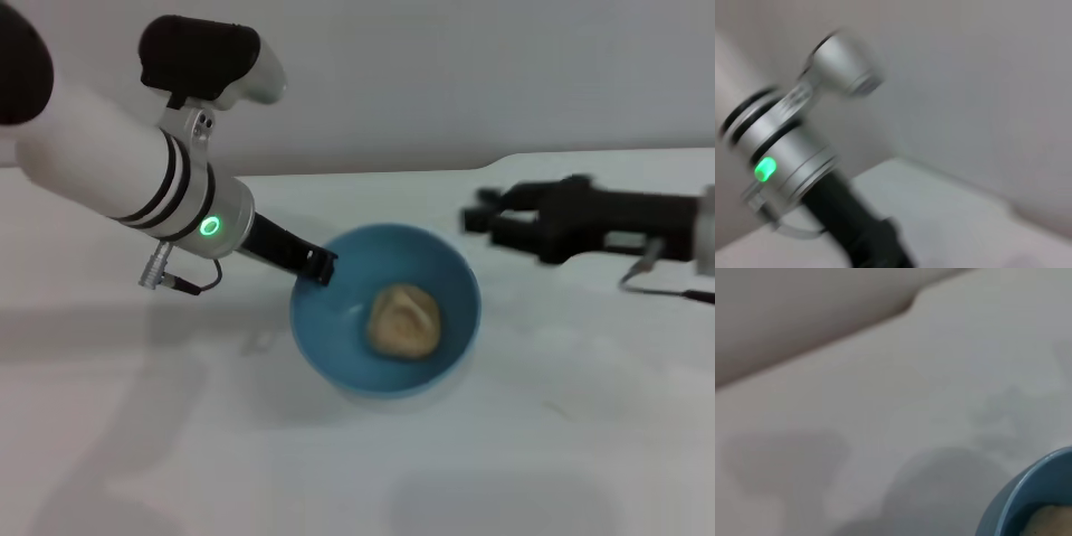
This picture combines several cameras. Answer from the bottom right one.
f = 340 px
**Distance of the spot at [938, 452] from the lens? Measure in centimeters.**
33.0 cm

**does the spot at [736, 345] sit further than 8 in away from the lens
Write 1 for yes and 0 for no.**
1

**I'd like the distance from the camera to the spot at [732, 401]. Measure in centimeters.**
33.4 cm

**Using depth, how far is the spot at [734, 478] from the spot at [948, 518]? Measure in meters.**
0.189 m

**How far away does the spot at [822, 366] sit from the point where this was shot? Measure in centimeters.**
36.6 cm

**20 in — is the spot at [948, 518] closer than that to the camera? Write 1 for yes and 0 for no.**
1

